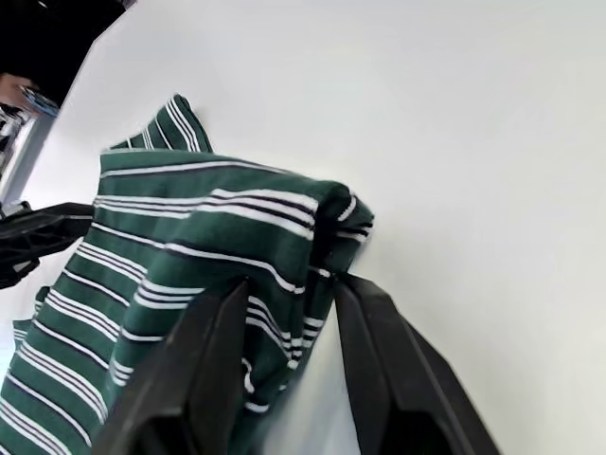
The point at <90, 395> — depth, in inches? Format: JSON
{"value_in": 6.3}
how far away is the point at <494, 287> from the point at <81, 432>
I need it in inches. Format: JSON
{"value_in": 8.4}
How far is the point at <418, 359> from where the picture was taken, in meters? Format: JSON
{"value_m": 0.061}
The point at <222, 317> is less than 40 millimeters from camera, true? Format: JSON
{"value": false}
